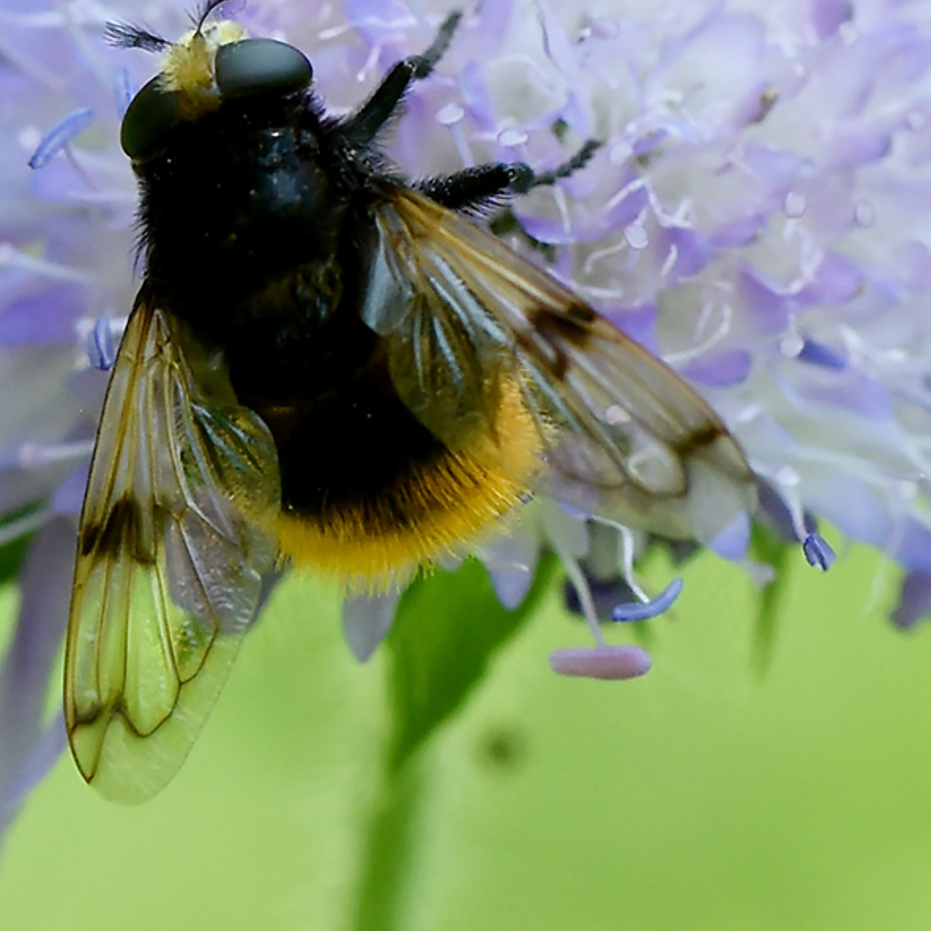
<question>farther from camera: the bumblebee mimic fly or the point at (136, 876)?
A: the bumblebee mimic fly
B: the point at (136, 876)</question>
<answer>B</answer>
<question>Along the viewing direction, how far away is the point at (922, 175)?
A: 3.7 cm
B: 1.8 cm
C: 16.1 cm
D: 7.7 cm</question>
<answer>D</answer>
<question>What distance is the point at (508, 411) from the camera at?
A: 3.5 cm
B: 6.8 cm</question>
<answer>B</answer>
